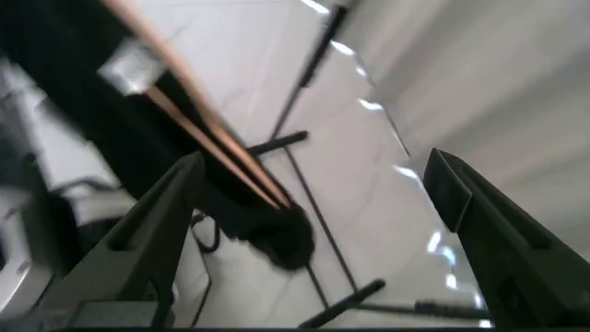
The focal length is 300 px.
What distance is there between the spot at (218, 29) and the spot at (334, 249)?
a. 2.9 metres
b. 1.9 metres
c. 1.2 metres
c
Next, the distance between the spot at (272, 141) and the spot at (223, 267).
a. 0.5 metres
b. 1.0 metres
a
Work out how far the spot at (260, 153) is from the camera's viewpoint.
a. 0.3 metres
b. 0.5 metres
c. 1.3 metres
d. 0.8 metres
c
What is the direct line distance between the spot at (584, 29) and the spot at (24, 266)?
a. 1.3 metres
b. 4.9 metres
c. 3.1 metres
d. 2.0 metres
a
how far away is the spot at (272, 141) from the camera in this shot
a. 1.3 metres
b. 2.4 metres
a
What's the camera depth reading for the spot at (584, 29)?
a. 0.8 metres
b. 0.3 metres
c. 0.5 metres
d. 1.3 metres
a
What's the depth of the spot at (334, 249) in this frame?
a. 0.8 metres
b. 0.4 metres
c. 1.2 metres
d. 0.5 metres
c
